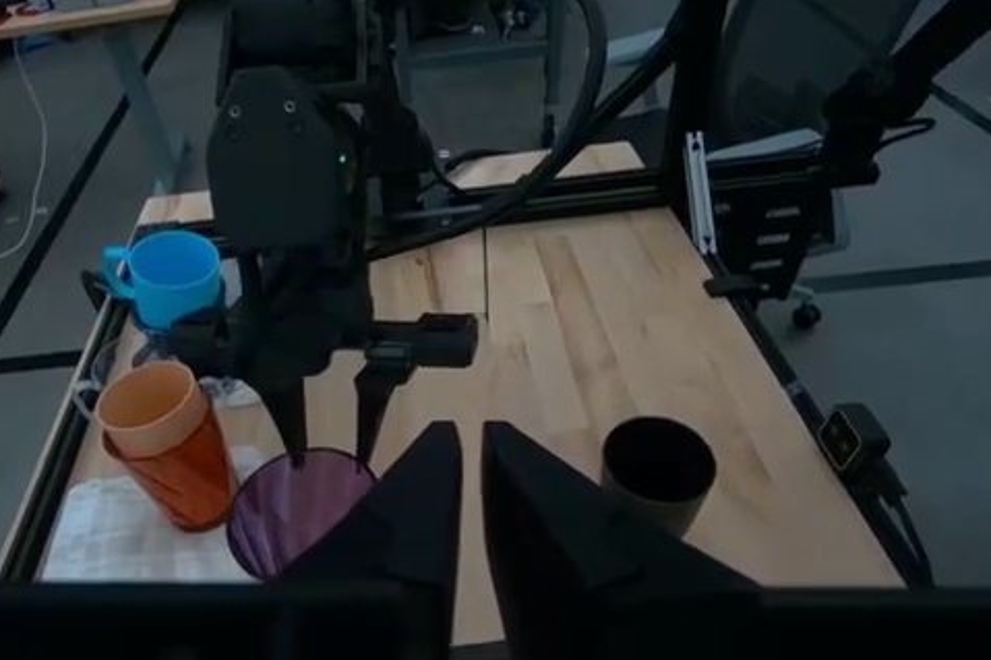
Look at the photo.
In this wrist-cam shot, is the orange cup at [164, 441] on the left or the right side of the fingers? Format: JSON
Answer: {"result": "left"}
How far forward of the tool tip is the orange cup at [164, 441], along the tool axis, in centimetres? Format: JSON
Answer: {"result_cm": 35.0}
